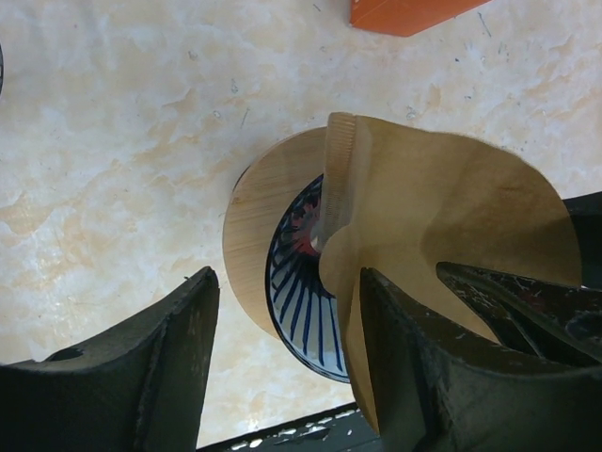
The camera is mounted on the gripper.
Operator: At what distance from the camera does the surface at column 64, row 223 appear? [inches] Digits only.
Robot: 12.2
Operator: distance from camera to the surface at column 181, row 320? [inches] Digits only.
Robot: 3.9
Operator: The surface at column 242, row 116 is how far from the camera? [inches] Digits only.
Robot: 12.8
Operator: Along the viewing direction, how far away is the surface at column 564, row 233? [inches] Digits only.
Robot: 5.4
Operator: Find the distance between the surface at column 298, row 384 and the camera. [inches] Digits only.
Robot: 15.2
Operator: Report the depth value at the surface at column 14, row 58. [inches] Digits only.
Robot: 11.0
Operator: what's the real distance the surface at column 64, row 223 to the surface at column 298, row 384
[inches] Digits only.
Robot: 9.8
